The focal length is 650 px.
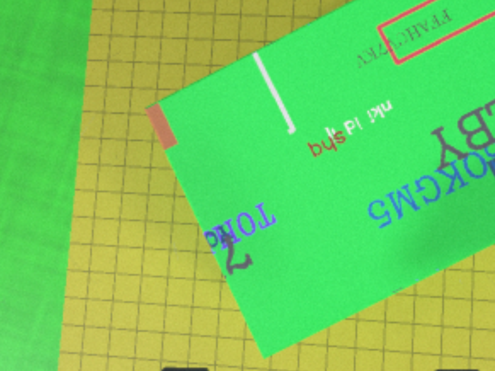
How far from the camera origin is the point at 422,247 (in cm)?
18.6

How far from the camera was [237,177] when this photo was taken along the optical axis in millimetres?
195

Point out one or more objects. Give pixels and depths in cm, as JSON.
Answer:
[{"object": "box", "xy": [378, 145], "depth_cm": 18.9}]

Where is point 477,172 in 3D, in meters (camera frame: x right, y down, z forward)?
(0.067, -0.004, 0.184)

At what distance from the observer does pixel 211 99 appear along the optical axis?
0.649 feet

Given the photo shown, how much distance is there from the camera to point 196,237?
0.807 ft

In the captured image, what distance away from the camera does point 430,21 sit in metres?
0.189

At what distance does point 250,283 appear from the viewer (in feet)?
0.634

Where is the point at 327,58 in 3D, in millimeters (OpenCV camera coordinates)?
(24, -38, 193)

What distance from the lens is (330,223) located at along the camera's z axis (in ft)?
0.624

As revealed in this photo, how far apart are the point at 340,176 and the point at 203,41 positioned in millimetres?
91

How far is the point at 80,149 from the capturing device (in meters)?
0.255
